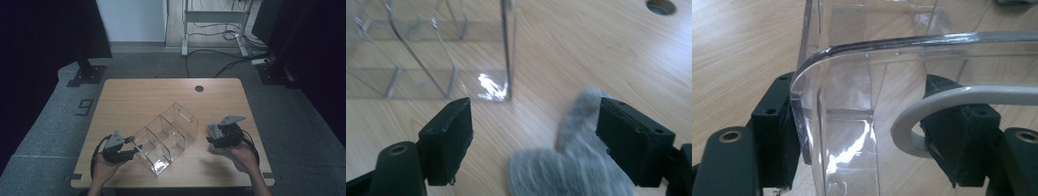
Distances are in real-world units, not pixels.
How far is the point at column 1005, row 15 to the point at column 714, row 63?
The distance is about 13 inches.

What is the range offset of the point at column 714, row 99 behind the point at column 736, row 144?
6 inches, approximately.

Range to the point at column 733, row 74?
9 inches or so.

